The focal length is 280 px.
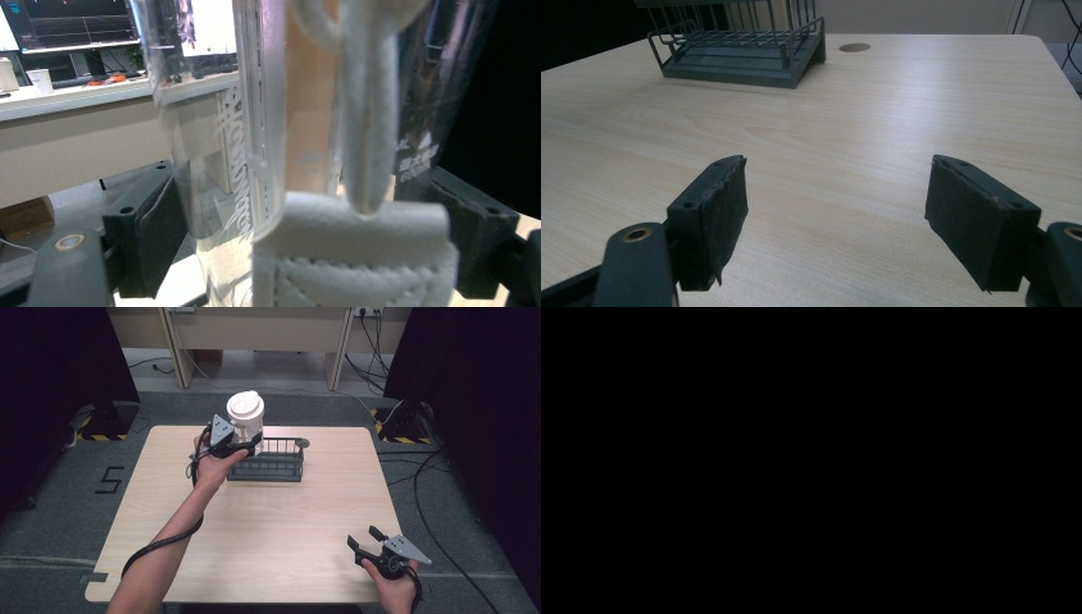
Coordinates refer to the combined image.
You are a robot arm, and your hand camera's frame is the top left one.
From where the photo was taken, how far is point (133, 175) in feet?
6.717

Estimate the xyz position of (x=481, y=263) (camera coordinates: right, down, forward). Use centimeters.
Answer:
(5.1, 2.7, 6.7)

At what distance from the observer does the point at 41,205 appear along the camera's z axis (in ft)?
4.912

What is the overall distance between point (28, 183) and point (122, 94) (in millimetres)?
539

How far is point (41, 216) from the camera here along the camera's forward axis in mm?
1513

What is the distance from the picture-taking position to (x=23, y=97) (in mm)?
1086

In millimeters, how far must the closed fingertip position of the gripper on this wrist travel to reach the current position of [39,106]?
1343

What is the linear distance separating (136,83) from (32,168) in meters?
0.550

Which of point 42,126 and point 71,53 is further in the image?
point 71,53

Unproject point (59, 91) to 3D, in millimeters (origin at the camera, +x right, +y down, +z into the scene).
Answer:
(-905, -266, 1175)

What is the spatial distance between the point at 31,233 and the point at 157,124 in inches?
37.42

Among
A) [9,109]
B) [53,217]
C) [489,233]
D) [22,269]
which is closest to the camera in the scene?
[489,233]

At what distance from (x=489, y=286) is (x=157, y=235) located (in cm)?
8.7

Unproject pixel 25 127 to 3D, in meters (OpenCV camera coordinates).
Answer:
(-0.975, -0.105, 1.090)

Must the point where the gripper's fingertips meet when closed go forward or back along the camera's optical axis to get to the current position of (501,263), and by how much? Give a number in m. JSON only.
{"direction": "back", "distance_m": 0.049}

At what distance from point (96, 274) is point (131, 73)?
167.6cm

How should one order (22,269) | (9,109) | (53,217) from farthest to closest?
(53,217) → (22,269) → (9,109)

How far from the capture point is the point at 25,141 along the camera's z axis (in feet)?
3.635

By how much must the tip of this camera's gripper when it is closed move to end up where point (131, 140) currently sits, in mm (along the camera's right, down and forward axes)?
(-682, -73, 1213)

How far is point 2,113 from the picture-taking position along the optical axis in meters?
1.022

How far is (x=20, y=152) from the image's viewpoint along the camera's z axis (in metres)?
1.113

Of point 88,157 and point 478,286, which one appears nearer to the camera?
point 478,286

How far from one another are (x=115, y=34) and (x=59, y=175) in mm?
796

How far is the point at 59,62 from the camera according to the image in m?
3.248

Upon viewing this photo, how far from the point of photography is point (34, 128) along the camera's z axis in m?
1.106

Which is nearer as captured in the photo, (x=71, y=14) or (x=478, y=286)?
(x=478, y=286)

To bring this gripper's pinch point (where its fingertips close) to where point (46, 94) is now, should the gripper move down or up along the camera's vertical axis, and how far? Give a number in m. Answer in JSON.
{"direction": "up", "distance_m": 0.253}
